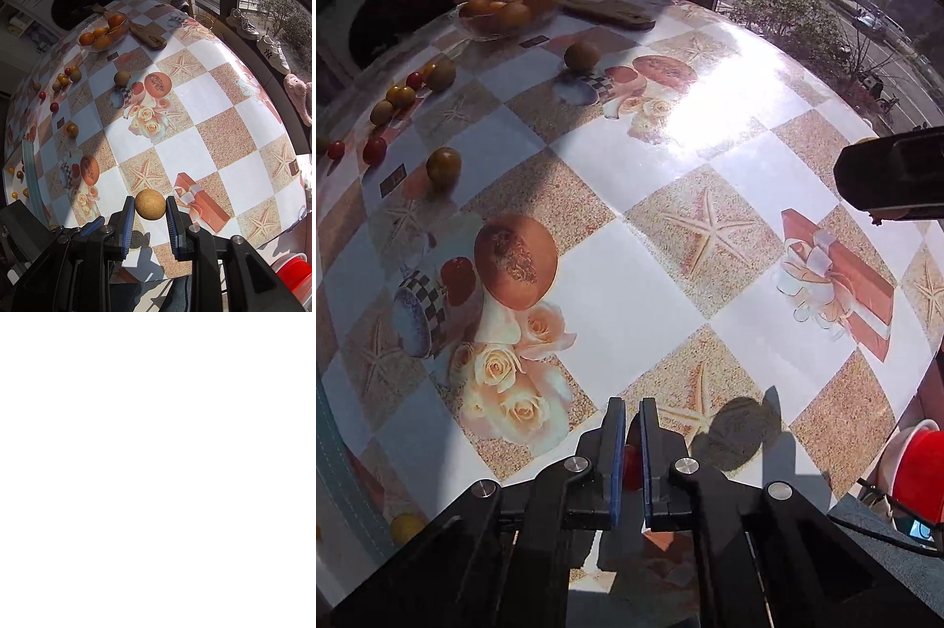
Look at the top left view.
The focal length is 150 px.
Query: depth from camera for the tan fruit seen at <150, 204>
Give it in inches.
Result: 4.1 inches
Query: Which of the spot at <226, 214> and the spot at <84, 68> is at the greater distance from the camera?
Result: the spot at <84, 68>
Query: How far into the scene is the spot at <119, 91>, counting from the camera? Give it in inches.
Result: 9.0 inches
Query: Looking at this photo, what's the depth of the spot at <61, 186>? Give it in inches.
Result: 9.6 inches
